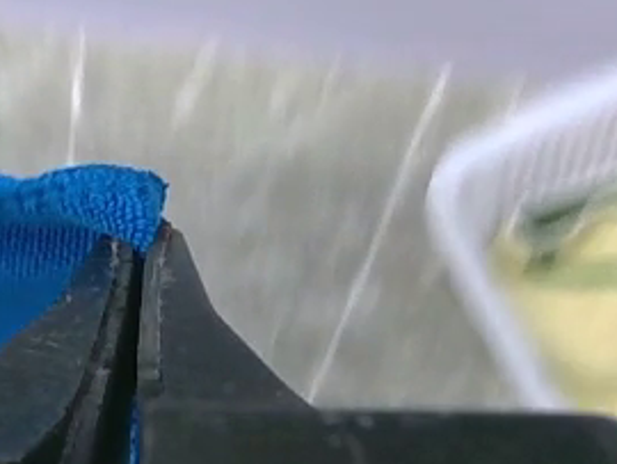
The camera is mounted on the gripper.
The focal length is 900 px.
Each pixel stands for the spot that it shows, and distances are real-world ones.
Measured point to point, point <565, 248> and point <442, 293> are 72 millimetres apart.
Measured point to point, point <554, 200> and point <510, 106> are 89 millimetres apart.
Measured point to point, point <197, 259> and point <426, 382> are 147 millimetres apart.
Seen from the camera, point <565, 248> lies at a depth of 518 millimetres.
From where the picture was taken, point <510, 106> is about 583 millimetres away.
